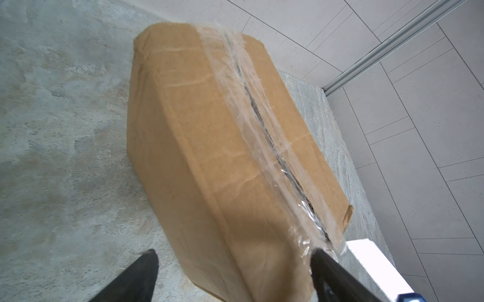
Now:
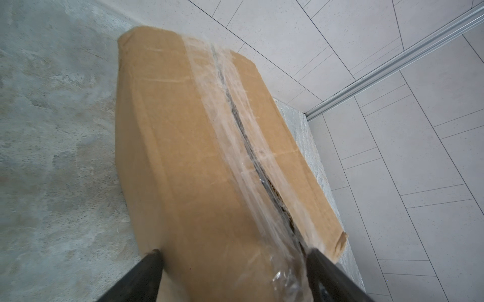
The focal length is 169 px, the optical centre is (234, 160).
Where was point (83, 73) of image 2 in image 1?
[93, 62]
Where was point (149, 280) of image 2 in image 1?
on the gripper
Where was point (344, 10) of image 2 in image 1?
out of view
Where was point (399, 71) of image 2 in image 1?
[436, 23]
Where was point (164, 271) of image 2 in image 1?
moved
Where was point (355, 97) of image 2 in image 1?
[380, 63]
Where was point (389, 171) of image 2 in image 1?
[424, 141]
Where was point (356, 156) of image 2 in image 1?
[383, 129]
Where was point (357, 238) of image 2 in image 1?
[386, 217]
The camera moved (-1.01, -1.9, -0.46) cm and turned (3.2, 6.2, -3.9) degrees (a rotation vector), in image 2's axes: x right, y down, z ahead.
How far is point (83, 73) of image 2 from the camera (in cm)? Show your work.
Match in image 1: (93, 62)
Lens distortion: small, but non-square pixels can throw off triangulation
Depth by eye: about 22.6 cm
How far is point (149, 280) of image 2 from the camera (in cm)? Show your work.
Match in image 1: it moves with the camera, so can't triangulate
Depth by eye: about 7.7 cm
